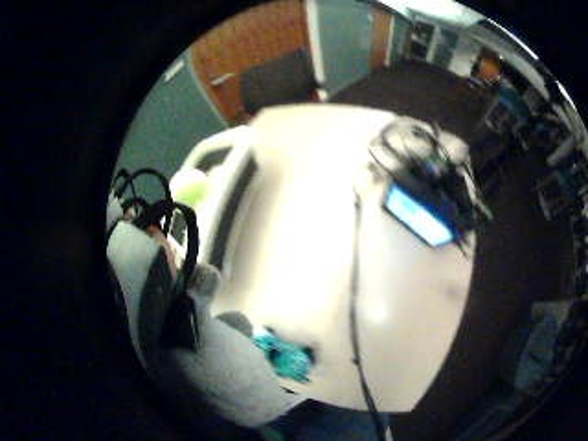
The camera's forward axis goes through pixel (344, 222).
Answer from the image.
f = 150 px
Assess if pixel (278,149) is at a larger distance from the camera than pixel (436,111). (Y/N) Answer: N.
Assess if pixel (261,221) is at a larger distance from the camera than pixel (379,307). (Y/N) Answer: Y.
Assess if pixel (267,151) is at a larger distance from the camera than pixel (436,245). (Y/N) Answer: Y.
